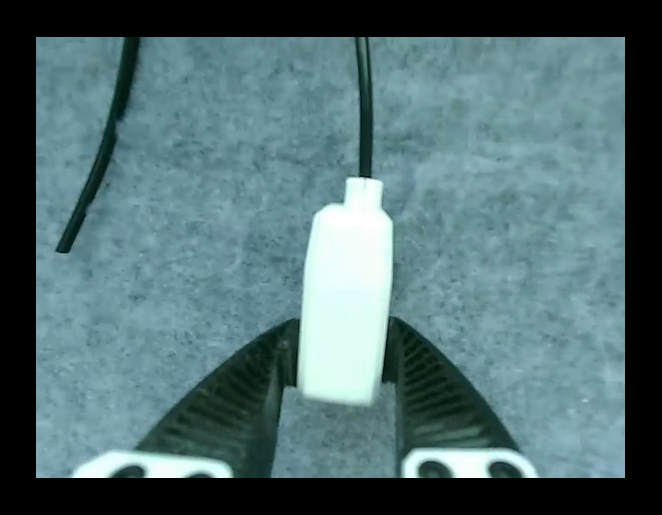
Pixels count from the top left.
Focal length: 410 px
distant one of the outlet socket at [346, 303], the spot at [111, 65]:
the spot at [111, 65]
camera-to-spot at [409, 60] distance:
0.131 meters
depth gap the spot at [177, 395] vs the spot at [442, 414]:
0.074 meters
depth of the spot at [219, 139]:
0.151 meters
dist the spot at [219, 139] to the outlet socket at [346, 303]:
0.082 meters
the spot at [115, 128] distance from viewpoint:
0.162 meters
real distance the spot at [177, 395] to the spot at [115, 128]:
0.108 meters
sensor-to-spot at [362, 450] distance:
0.145 meters
